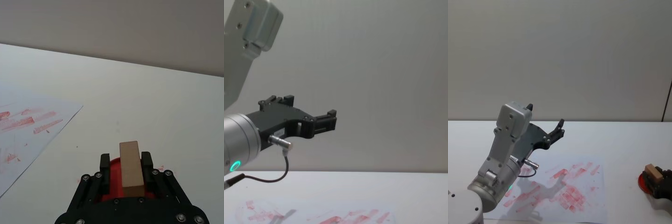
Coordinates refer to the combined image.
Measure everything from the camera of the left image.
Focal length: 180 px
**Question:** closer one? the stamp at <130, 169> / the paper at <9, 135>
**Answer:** The stamp.

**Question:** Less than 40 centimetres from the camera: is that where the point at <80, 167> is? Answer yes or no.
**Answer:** Yes.

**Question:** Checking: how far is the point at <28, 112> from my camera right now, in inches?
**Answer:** Approx. 11.4 inches.

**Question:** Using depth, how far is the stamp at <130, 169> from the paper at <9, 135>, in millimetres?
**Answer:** Approx. 191 millimetres.

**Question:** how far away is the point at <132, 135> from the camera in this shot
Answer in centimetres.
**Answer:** Approx. 24.2 centimetres.

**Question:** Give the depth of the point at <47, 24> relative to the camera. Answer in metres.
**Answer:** Approx. 0.430 metres.

